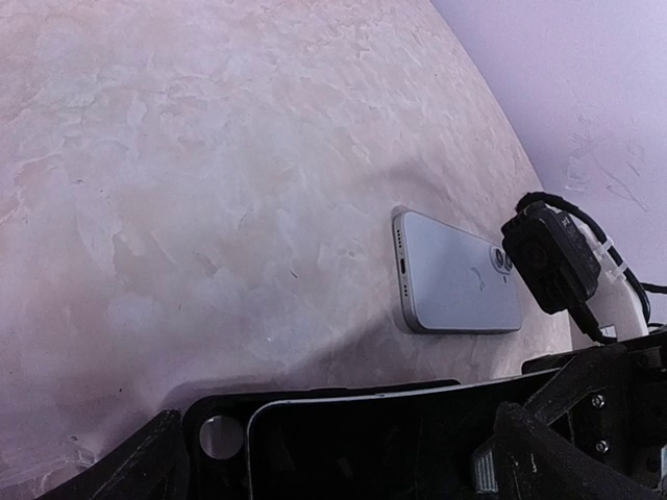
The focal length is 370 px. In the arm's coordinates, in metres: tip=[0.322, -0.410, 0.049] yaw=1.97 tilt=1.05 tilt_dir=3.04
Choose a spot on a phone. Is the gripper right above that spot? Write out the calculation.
Phone: pixel (456, 281)
Going straight down, the gripper lands at: (294, 428)
Offset right in the picture ≈ 0.131 m
Offset up in the picture ≈ 0.081 m
Picture right, in the arm's axes = (cos(yaw), sin(yaw)) = (cos(1.97), sin(1.97)) = (-0.389, 0.921)
Picture up, in the arm's axes = (-sin(yaw), cos(yaw)) = (-0.921, -0.389)
Move = offset right * picture right + offset up * picture up = 0.131 * (-0.389, 0.921) + 0.081 * (-0.921, -0.389) = (-0.126, 0.089) m
New position = tip + move = (0.322, -0.410) + (-0.126, 0.089) = (0.196, -0.321) m
Length of the move = sqrt((-0.126)^2 + 0.089^2) = 0.154 m
Lined up (within 0.02 m)? 0.154 >= 0.02, so no
